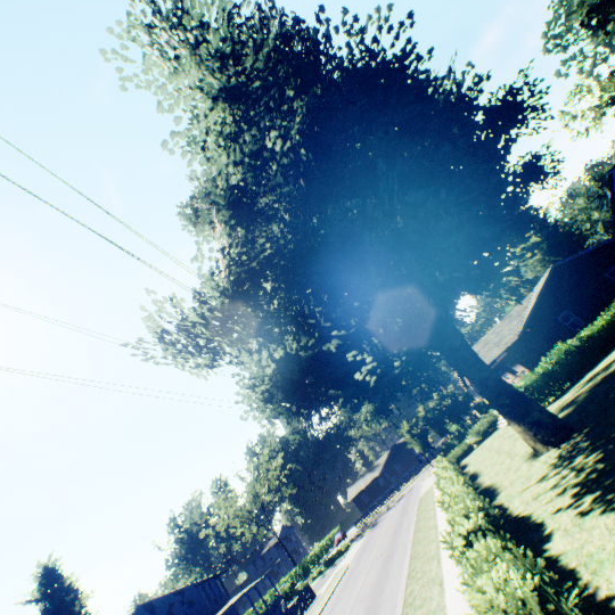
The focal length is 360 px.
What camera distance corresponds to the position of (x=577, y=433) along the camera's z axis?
48.4 feet

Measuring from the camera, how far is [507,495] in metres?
14.9

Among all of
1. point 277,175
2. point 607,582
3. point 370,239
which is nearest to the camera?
point 607,582

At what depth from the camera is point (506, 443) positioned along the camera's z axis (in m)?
24.6

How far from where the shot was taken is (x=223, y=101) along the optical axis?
11.9 meters

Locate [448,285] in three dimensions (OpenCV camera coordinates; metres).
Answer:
(4.81, -0.74, 12.53)

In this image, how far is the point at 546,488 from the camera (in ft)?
40.6

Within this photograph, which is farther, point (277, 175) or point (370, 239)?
point (277, 175)

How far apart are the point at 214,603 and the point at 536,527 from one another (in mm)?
41174

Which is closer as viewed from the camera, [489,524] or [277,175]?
[489,524]

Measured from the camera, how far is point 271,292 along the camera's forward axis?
1406cm

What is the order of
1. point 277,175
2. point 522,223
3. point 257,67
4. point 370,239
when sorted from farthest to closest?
point 522,223 → point 277,175 → point 257,67 → point 370,239

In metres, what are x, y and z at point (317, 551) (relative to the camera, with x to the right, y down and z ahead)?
(1.84, 46.28, 67.01)

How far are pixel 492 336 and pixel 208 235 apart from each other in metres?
28.3

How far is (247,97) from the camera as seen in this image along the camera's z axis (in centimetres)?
1196

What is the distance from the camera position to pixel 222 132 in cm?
1145

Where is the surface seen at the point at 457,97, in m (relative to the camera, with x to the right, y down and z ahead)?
(8.67, -12.13, 21.71)

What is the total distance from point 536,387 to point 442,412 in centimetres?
2426

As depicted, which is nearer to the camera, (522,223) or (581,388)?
(522,223)

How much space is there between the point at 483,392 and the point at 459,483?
4.54m

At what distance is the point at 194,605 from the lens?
35521mm

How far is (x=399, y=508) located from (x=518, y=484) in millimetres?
30136

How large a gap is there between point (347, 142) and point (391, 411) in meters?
16.4
